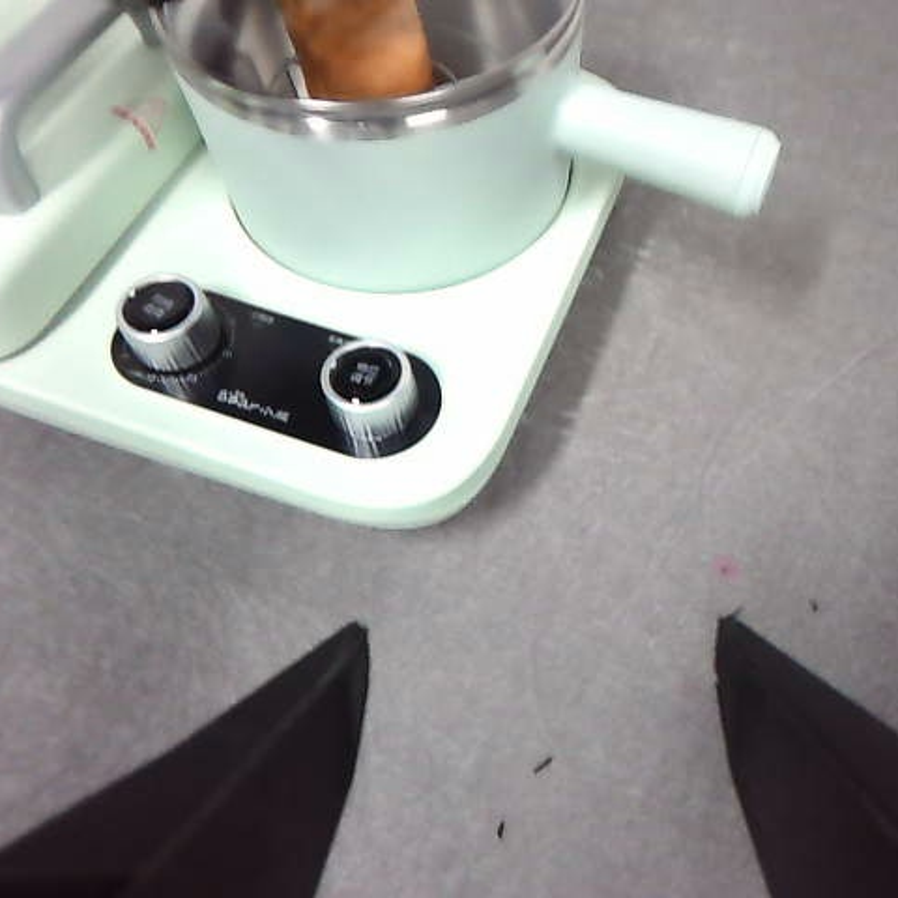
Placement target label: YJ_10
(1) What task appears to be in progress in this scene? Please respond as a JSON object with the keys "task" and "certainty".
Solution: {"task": "possibly placing an item into or taking one out of a cooking vessel", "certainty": "low"}
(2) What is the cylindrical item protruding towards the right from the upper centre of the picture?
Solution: A pale green handle
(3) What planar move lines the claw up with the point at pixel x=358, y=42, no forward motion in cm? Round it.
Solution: Left 7 cm / up 10 cm
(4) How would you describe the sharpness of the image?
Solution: The image is somewhat soft and grainy, with fine details such as small lettering not clearly legible.
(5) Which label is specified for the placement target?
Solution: The specified placement target label is YJ_10.
